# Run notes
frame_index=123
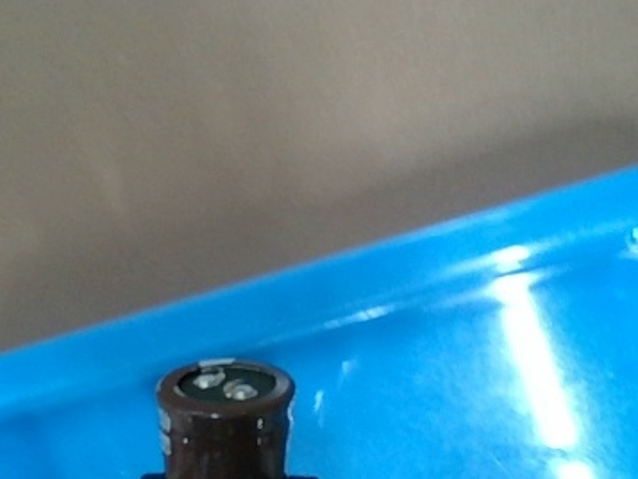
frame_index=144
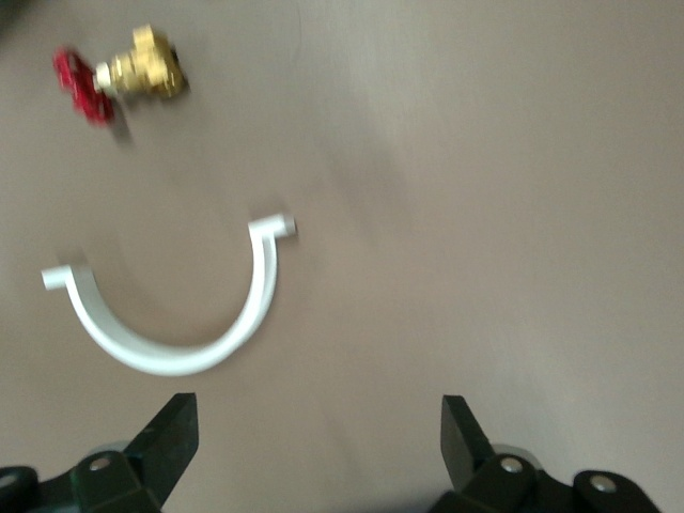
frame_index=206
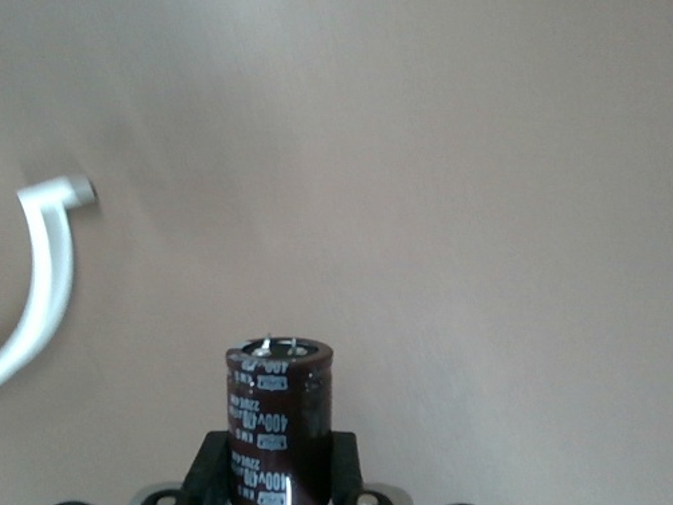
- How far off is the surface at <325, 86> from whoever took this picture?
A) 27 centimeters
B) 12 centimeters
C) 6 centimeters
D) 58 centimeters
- A
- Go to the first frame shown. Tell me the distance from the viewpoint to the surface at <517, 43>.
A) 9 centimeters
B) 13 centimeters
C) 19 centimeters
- C
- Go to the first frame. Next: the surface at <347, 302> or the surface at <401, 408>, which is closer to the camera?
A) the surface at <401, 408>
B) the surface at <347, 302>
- B
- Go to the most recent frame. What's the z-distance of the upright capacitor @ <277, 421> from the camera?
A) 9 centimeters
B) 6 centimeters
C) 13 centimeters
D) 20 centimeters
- C
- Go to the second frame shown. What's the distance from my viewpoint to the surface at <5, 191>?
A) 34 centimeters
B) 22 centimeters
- A
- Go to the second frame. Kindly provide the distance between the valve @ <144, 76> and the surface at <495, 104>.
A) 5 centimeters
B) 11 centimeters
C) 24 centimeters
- C
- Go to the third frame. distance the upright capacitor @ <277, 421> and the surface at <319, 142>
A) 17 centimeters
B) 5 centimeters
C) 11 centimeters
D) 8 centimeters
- A
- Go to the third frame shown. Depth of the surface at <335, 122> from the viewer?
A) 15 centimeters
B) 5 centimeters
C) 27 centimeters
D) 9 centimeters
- C
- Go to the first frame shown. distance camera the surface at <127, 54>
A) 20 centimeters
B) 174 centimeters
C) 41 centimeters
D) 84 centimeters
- A
